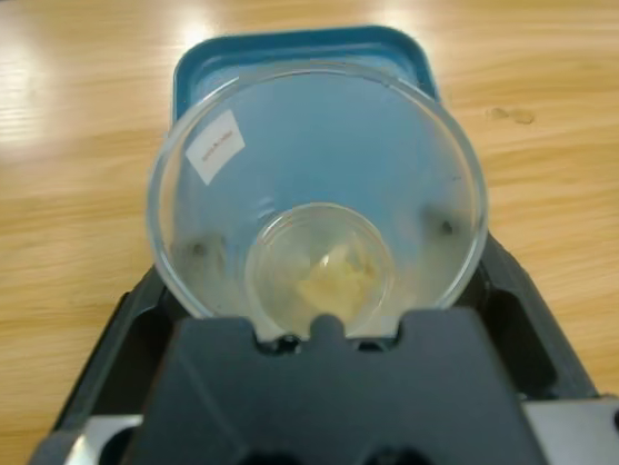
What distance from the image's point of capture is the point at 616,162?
0.214 meters

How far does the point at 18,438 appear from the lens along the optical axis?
0.152m

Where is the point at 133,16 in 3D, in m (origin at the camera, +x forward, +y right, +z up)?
(0.263, -0.135, 0.167)

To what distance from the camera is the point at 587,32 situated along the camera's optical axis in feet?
0.860

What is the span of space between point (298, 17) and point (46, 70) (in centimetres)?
18.8

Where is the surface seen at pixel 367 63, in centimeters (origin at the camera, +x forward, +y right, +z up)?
(24.2, 4.2, 12.1)

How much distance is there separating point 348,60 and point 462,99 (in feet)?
0.282

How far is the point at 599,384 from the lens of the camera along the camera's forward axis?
0.529ft

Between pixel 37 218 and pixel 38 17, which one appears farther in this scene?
pixel 38 17

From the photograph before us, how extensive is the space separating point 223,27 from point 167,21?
1.74 inches

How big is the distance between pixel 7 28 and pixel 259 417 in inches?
14.40

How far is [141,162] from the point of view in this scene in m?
0.212

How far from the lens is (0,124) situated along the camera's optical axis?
224 millimetres

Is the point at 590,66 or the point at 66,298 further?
the point at 590,66

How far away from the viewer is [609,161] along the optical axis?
0.704ft

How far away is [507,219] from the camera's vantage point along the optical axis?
19.8cm

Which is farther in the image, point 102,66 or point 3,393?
point 102,66
